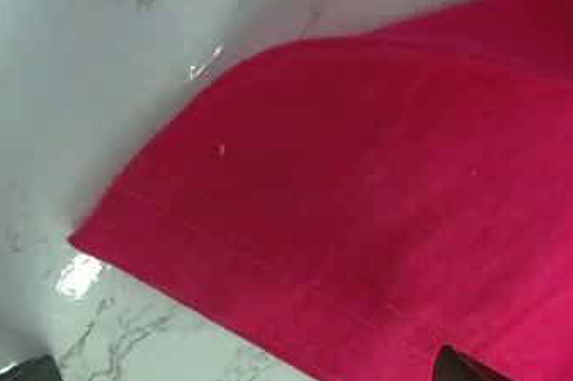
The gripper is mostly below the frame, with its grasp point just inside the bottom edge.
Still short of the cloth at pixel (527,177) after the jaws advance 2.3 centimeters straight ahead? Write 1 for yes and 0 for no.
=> 1
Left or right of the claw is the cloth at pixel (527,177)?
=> right
